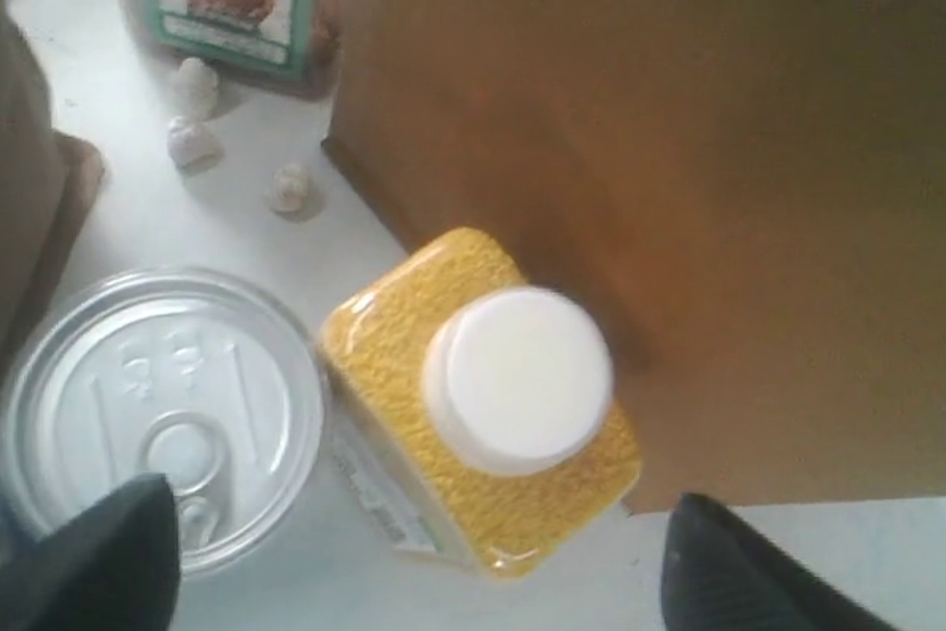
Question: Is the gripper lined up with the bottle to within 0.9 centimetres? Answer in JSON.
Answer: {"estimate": false}

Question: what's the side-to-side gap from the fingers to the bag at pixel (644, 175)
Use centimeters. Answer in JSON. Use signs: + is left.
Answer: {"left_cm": -5.3}

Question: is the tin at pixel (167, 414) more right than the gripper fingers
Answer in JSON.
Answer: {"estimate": false}

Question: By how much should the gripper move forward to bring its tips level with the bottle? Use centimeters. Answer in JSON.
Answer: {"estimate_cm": 5.7}

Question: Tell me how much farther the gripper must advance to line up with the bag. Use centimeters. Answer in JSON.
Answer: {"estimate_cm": 9.4}

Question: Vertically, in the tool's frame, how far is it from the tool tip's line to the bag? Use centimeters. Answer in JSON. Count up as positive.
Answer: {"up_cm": 4.4}

